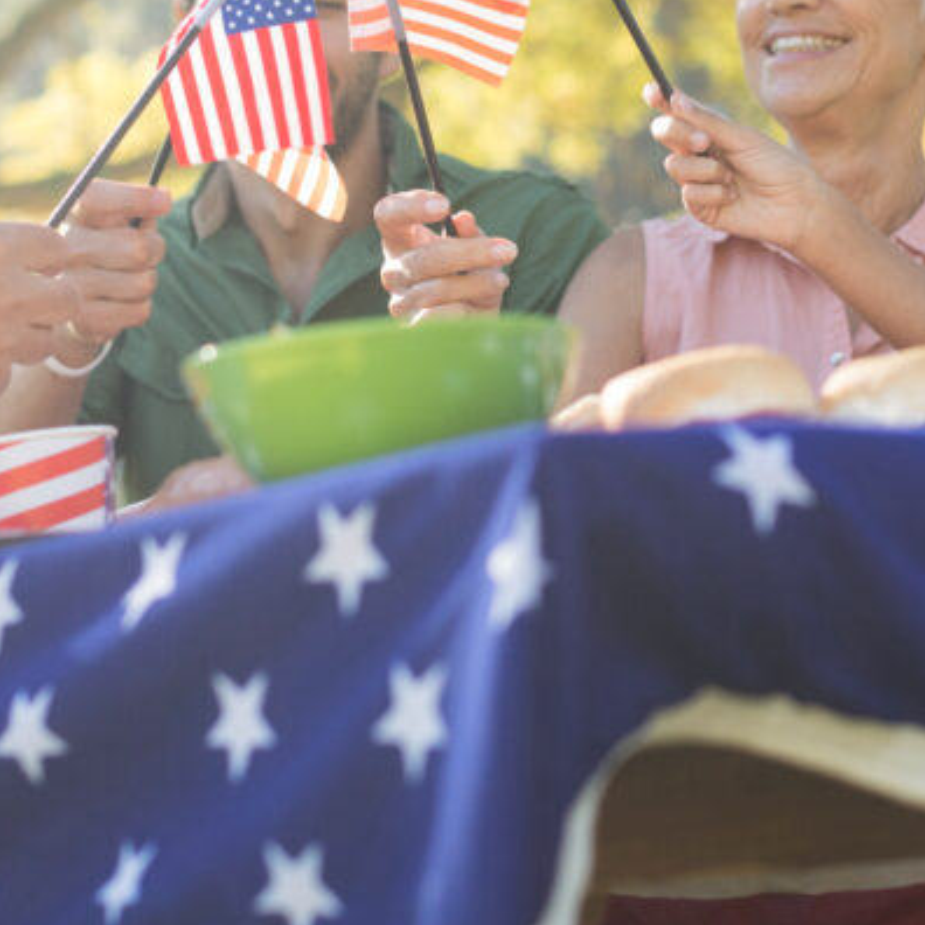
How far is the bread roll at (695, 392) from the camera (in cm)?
163.4
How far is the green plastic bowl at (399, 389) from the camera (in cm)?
152.0
